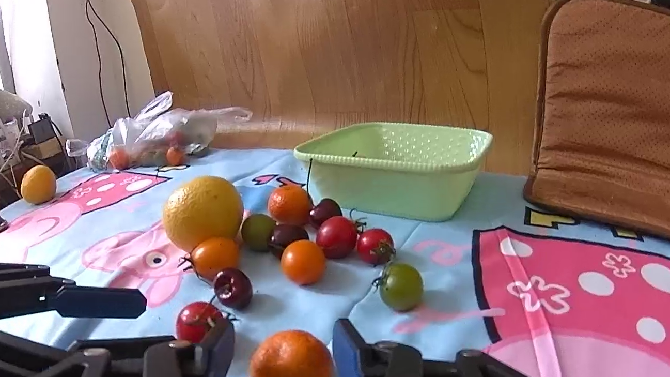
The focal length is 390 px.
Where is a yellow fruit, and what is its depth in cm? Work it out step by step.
Location: (206, 209)
Edges: (163, 223), (241, 200)
Apparent size = √((241 − 163)² + (223 − 200)²) = 81 px
Physical size ≈ 6.4 cm
Depth = focal length × physical size ÷ apparent size = 390 × 6.4 ÷ 81 = 30.8 cm
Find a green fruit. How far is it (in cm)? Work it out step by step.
Location: (258, 228)
Edges: (251, 249), (262, 214)
Apparent size = √((262 − 251)² + (249 − 214)²) = 37 px
Physical size ≈ 2.9 cm
Depth = focal length × physical size ÷ apparent size = 390 × 2.9 ÷ 37 = 30.6 cm
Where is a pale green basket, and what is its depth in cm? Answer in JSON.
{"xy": [418, 171], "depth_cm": 27.8}
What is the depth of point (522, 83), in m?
0.379
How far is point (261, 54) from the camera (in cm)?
58.6
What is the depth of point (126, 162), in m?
0.621
